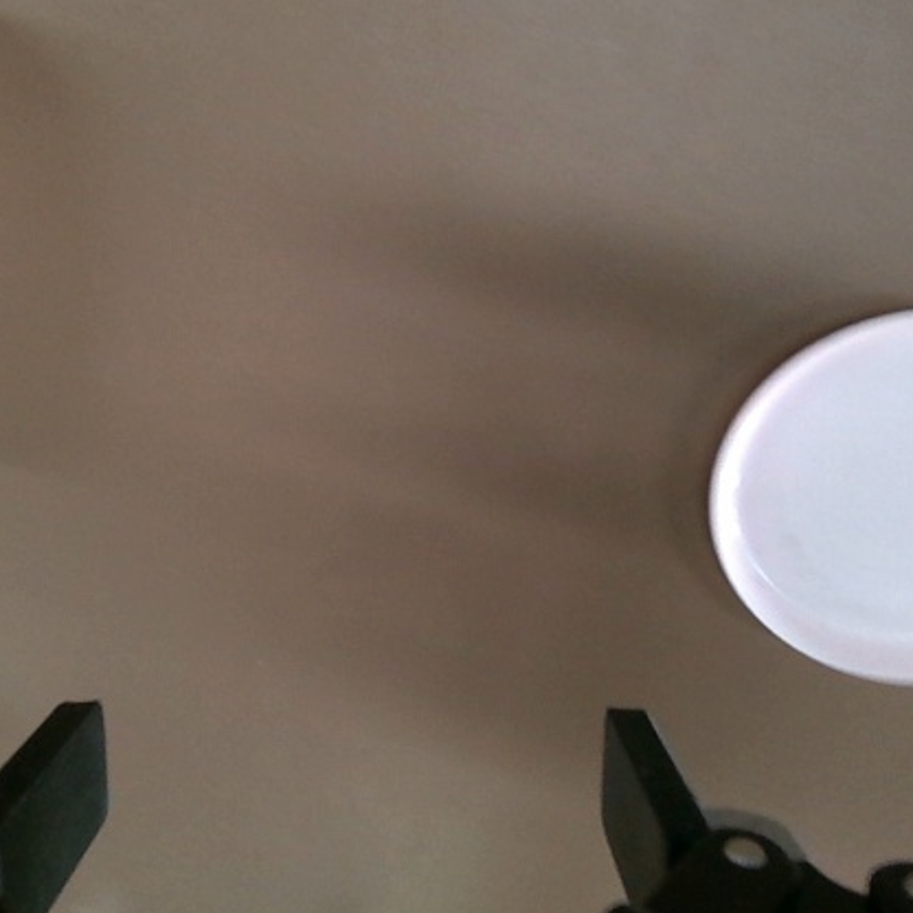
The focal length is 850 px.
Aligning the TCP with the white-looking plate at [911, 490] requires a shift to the right.
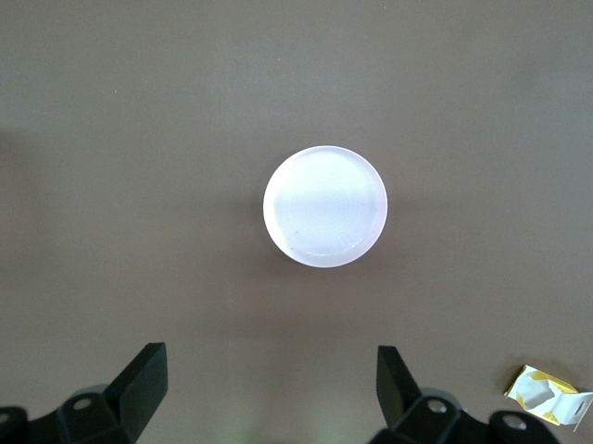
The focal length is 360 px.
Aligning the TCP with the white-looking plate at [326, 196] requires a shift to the right.
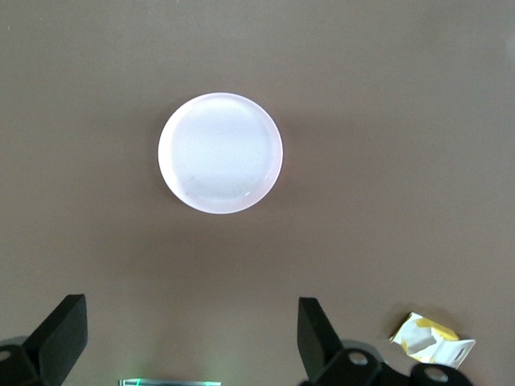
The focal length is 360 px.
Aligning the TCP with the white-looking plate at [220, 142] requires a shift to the right.
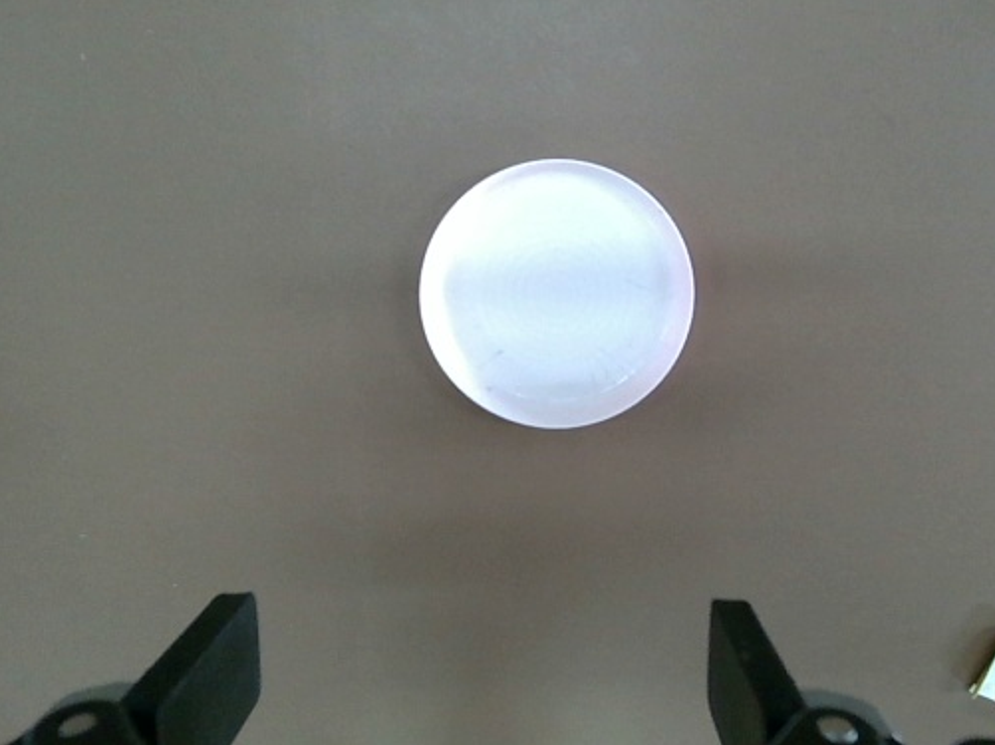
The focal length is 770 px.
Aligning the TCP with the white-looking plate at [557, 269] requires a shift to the right.
